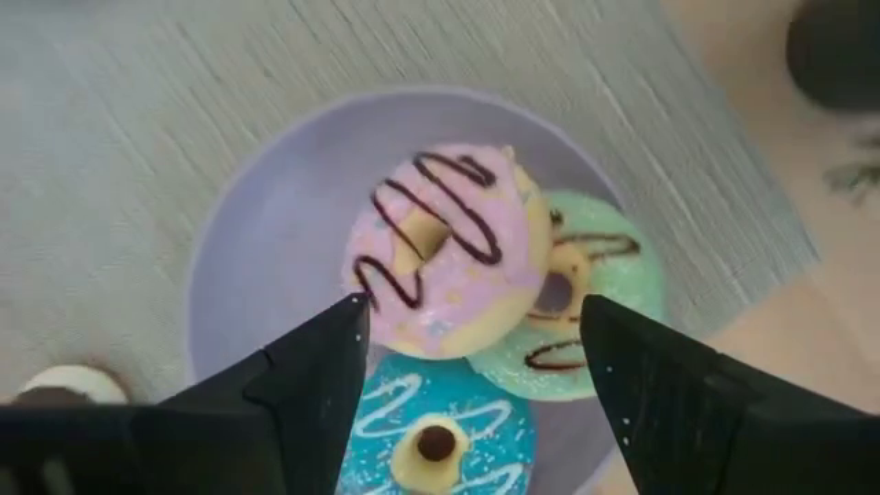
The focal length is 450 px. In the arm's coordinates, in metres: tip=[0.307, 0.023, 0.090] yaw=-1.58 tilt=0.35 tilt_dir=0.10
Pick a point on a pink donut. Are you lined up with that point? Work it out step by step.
Pink donut: at (447, 249)
Where the gripper would land: (476, 306)
Offset right in the picture ≈ -0.010 m
Offset up in the picture ≈ 0.018 m
Picture right, in the arm's axes = (cos(yaw), sin(yaw)) = (cos(-1.58), sin(-1.58)) = (-0.009, -1.000)
Picture up, in the arm's axes = (-sin(yaw), cos(yaw)) = (1.000, -0.009)
Move = offset right × picture right + offset up × picture up = -0.010 × (-0.009, -1.000) + 0.018 × (1.000, -0.009) = (0.018, 0.010) m
Goal = tip + move = (0.307, 0.023) + (0.018, 0.010) = (0.325, 0.033) m
Distance to move = √(0.018² + 0.010²) = 0.021 m
Lined up (within 0.02 m)? 0.021 ≥ 0.02, so no
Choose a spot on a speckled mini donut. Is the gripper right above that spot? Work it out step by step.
Speckled mini donut: at (602, 259)
Where the gripper would land: (476, 306)
Offset right in the picture ≈ 0.047 m
Offset up in the picture ≈ 0.015 m
Picture right, in the arm's axes = (cos(yaw), sin(yaw)) = (cos(-1.58), sin(-1.58)) = (-0.009, -1.000)
Picture up, in the arm's axes = (-sin(yaw), cos(yaw)) = (1.000, -0.009)
Move = offset right × picture right + offset up × picture up = 0.047 × (-0.009, -1.000) + 0.015 × (1.000, -0.009) = (0.015, -0.047) m
Goal = tip + move = (0.307, 0.023) + (0.015, -0.047) = (0.322, -0.024) m
Distance to move = √(0.015² + (-0.047)²) = 0.049 m
Lined up (within 0.02 m)? 0.049 ≥ 0.02, so no
